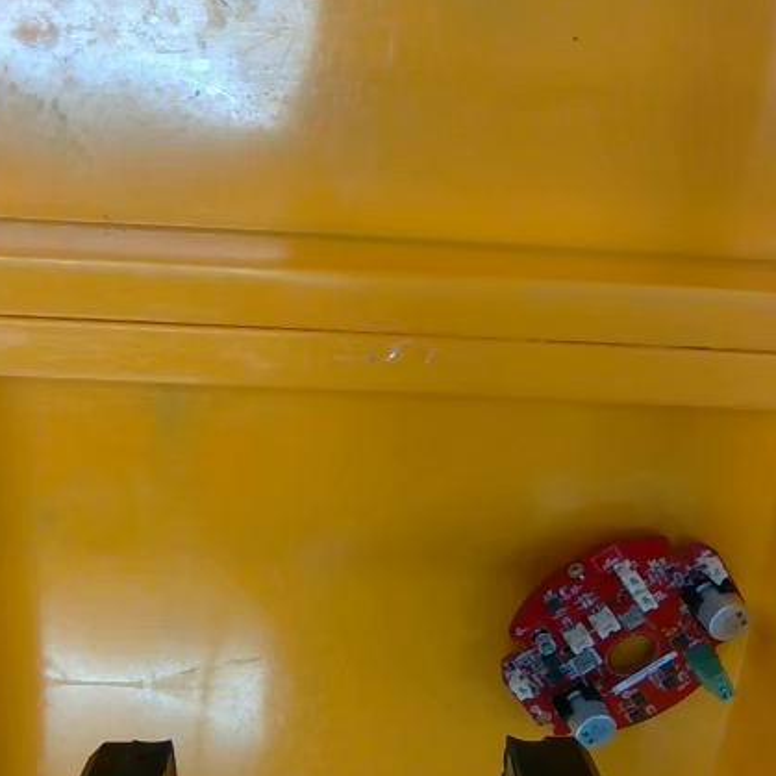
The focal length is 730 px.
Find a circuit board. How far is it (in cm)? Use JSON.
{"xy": [630, 625], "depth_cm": 26.7}
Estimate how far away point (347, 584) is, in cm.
27.3
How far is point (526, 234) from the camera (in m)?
0.238
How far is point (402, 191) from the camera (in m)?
0.233
